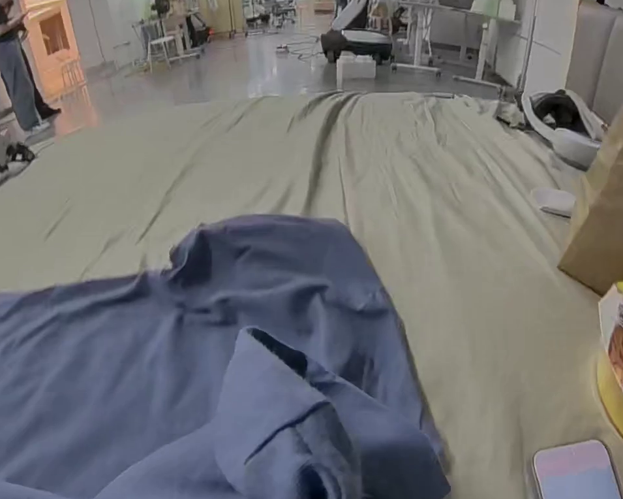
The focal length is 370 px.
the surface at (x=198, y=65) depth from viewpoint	4560 mm
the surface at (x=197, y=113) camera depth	861 mm
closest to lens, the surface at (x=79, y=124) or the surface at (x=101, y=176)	The surface at (x=101, y=176)
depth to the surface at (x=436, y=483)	183 mm
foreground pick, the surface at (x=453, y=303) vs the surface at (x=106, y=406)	The surface at (x=106, y=406)
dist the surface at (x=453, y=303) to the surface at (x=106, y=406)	324 mm
